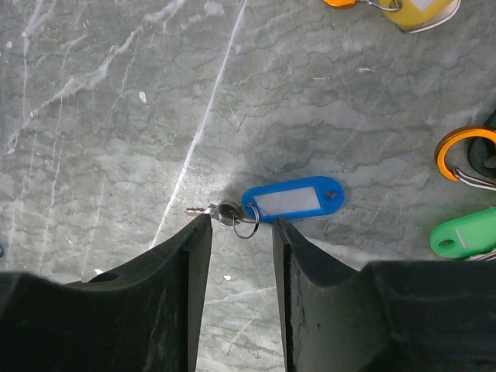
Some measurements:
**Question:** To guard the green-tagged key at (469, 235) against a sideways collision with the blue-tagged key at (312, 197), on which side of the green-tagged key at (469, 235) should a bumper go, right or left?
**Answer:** Left

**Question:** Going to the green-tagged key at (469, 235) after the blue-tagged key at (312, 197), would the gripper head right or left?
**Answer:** Right

